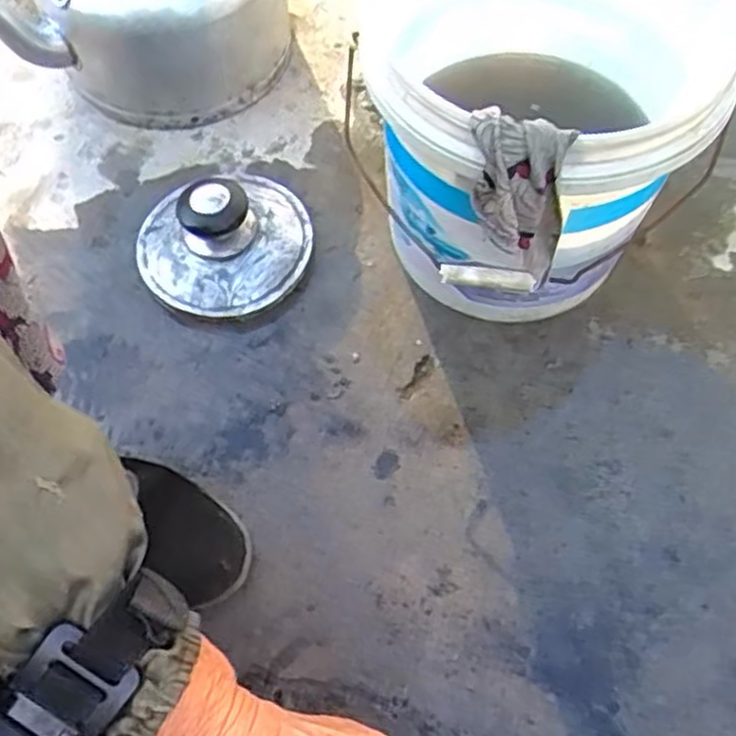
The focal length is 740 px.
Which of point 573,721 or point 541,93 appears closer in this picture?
point 573,721

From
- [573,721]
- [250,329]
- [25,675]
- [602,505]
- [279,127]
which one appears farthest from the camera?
[279,127]

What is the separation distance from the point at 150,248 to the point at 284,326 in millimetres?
122

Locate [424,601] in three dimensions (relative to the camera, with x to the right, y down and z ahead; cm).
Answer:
(3.6, 14.9, 47.0)

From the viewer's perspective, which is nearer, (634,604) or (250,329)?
(634,604)

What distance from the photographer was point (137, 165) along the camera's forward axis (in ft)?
2.074

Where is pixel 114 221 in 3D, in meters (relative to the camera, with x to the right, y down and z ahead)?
(-0.211, -0.122, 0.614)

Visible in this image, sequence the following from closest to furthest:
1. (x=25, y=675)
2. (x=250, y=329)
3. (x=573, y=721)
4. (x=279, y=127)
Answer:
(x=25, y=675)
(x=573, y=721)
(x=250, y=329)
(x=279, y=127)

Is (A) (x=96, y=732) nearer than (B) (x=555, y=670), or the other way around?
(A) (x=96, y=732)

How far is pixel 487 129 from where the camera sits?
1.240 ft

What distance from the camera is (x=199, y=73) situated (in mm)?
608

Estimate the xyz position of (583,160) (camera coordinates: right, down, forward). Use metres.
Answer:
(0.112, -0.108, 0.385)

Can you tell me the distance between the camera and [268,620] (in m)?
0.469

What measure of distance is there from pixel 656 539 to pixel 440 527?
0.142m

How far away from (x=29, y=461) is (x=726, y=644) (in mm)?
417

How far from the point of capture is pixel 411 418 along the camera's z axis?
0.527 m

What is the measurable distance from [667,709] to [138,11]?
23.81 inches

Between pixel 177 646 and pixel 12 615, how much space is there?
0.056m

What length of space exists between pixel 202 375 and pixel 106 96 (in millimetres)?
270

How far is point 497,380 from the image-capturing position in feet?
1.764

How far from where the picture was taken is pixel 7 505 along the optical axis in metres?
0.242

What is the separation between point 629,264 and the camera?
0.580 meters

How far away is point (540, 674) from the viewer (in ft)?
1.477
